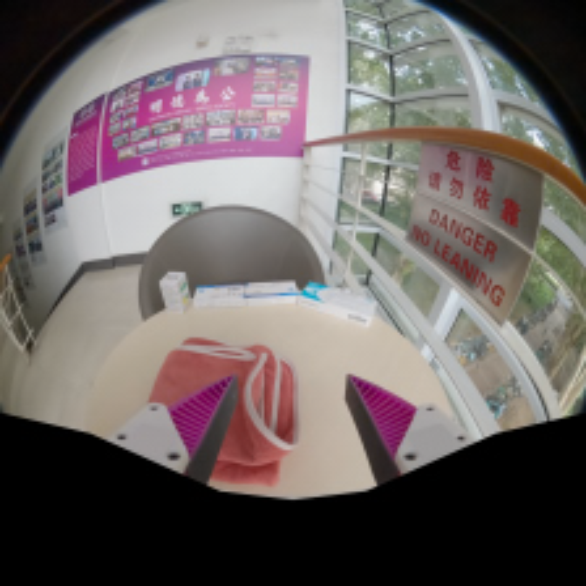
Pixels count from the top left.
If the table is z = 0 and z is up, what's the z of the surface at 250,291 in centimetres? 2.0 centimeters
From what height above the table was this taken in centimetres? 28.4 centimeters
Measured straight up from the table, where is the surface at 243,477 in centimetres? 2.0 centimeters
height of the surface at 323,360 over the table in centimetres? 0.0 centimeters
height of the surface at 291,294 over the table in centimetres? 1.8 centimeters
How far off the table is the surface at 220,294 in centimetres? 2.0 centimeters
